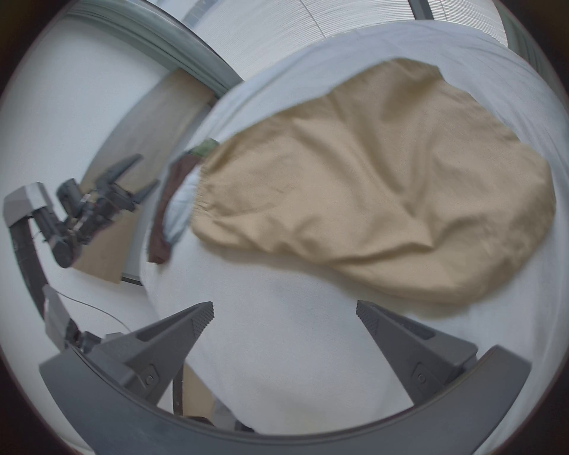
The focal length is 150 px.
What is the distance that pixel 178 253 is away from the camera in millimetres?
336

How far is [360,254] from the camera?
102mm

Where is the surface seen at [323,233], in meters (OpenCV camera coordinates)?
(0.031, 0.004, 0.120)

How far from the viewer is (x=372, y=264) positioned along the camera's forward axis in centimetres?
9.9

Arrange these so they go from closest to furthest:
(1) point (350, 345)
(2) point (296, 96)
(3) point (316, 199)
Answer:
(1) point (350, 345), (3) point (316, 199), (2) point (296, 96)

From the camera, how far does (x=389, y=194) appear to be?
0.118 m

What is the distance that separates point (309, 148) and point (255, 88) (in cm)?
60.9

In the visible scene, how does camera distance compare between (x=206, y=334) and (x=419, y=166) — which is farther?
(x=206, y=334)

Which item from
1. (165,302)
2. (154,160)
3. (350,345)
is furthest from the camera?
(154,160)

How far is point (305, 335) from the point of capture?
11.9 centimetres

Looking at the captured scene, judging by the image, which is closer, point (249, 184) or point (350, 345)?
point (350, 345)

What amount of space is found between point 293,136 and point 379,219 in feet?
0.536

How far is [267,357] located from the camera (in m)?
0.129

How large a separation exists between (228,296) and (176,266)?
0.230 meters

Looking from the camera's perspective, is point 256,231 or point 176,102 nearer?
point 256,231

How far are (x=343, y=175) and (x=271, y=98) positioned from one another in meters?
0.384

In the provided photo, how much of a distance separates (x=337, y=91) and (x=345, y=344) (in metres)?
0.283

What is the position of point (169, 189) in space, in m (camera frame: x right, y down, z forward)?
(-0.388, -0.129, 0.435)

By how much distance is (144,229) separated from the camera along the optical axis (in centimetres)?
67.0

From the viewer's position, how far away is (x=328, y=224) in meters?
0.124

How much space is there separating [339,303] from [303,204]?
9.5 cm

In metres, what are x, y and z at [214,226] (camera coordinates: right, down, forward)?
(-0.098, -0.002, 0.206)

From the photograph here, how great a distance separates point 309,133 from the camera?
0.180 meters
